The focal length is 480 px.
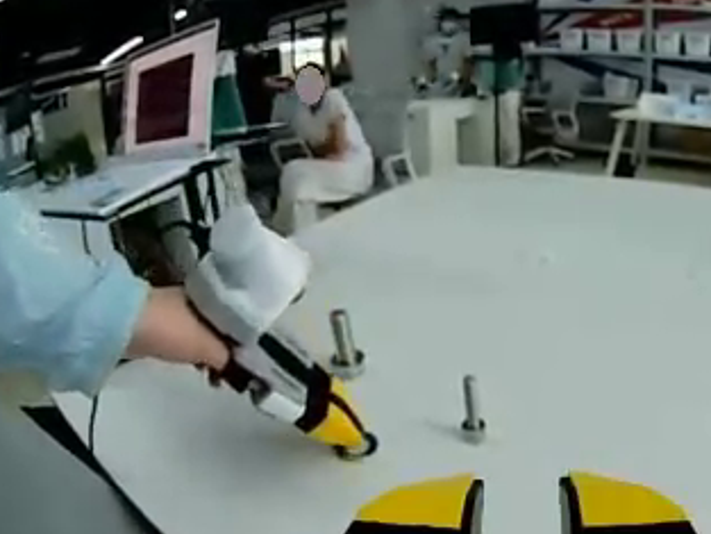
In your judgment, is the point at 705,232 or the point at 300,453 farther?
the point at 705,232

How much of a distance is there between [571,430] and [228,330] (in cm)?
27.5

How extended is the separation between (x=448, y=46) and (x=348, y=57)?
74.84 inches

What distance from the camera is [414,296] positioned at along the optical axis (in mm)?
619

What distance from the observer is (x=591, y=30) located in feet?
14.85

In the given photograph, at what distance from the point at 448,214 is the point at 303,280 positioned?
2.129ft

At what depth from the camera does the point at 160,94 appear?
2.941 ft

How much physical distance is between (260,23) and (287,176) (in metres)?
0.81

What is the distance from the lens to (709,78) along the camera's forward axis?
12.340ft

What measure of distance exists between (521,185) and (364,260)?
521 millimetres

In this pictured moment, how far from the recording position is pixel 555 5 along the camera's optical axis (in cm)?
472.4

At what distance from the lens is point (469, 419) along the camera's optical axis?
36.6 cm

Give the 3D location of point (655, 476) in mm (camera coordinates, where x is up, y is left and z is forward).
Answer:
(-159, -208, 279)

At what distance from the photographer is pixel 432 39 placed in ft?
17.43

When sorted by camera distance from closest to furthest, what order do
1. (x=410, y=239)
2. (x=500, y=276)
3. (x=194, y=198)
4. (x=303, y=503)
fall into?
(x=303, y=503), (x=500, y=276), (x=410, y=239), (x=194, y=198)

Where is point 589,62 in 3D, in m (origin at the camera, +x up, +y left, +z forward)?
(2.375, -2.522, 4.659)

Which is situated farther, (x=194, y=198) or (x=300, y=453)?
(x=194, y=198)

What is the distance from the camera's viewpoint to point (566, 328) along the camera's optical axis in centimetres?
49.2

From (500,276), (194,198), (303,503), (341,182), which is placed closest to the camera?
(303,503)

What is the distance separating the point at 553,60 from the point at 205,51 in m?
5.27

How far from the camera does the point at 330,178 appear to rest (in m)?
2.50

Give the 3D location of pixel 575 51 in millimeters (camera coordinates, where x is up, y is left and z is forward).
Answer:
(2526, -2382, 4719)

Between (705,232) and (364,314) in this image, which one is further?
(705,232)
